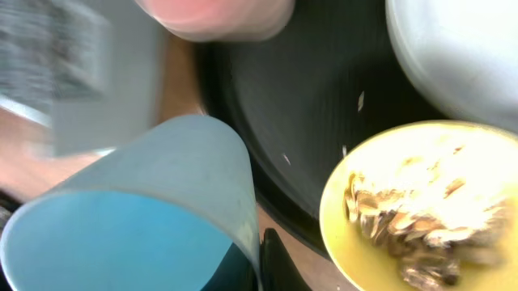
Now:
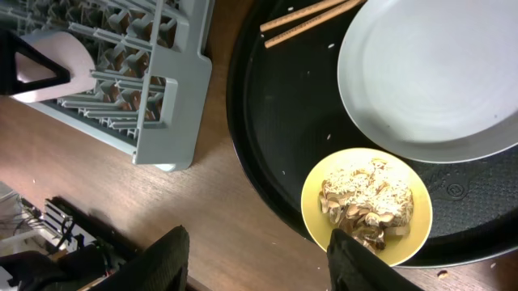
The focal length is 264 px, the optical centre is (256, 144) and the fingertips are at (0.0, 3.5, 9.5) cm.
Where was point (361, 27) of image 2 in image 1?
out of view
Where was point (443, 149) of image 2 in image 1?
out of view
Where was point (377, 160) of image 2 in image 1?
[447, 140]
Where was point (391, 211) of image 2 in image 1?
[469, 225]
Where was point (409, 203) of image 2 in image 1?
[506, 208]
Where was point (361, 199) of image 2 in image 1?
[418, 204]
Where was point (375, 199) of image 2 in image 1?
[443, 205]
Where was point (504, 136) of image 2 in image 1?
out of view
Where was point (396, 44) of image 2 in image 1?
out of view
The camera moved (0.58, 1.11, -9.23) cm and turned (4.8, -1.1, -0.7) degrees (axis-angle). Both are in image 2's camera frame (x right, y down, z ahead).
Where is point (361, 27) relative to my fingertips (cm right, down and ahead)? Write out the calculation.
Same point in image 1: out of view, so can't triangulate
Depth: about 27.3 cm
Right of the camera: about 11.0 cm
Down from the camera: about -12.3 cm
Offset = (right, down, depth) - fingertips = (11.0, -12.3, 27.3) - (0.0, 3.5, 9.5) = (11.0, -15.8, 17.8) cm
Between the fingers? no
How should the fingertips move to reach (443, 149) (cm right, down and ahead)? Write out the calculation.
Same point in image 1: out of view, so can't triangulate
Depth: about 25.5 cm
Right of the camera: about 18.3 cm
Down from the camera: about 0.5 cm
Offset = (right, down, depth) - fingertips = (18.3, 0.5, 25.5) - (0.0, 3.5, 9.5) = (18.3, -3.0, 16.0) cm
Between the fingers? no
